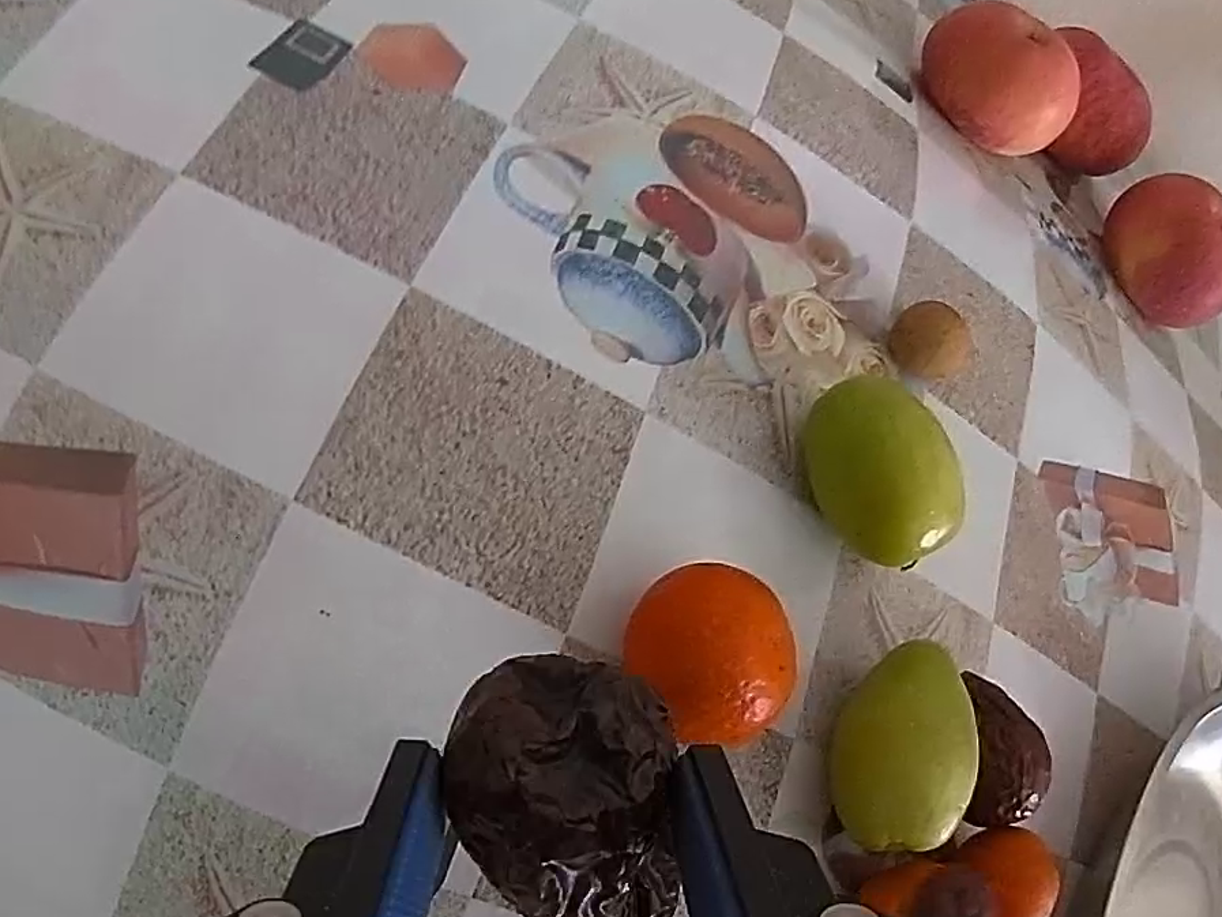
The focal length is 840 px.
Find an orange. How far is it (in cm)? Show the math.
Position in the image: (711, 645)
Endpoints: (661, 577), (768, 724)
Size in pixels = √((768 − 661)² + (724 − 577)²) = 182 px
Real size ≈ 3.7 cm
Distance = focal length × real size ÷ size in pixels = 840 × 3.7 ÷ 182 = 17.1 cm
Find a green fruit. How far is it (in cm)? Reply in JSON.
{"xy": [901, 743], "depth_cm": 17.3}
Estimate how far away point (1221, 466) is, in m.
0.311
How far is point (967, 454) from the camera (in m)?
0.243
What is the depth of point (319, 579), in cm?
16.5
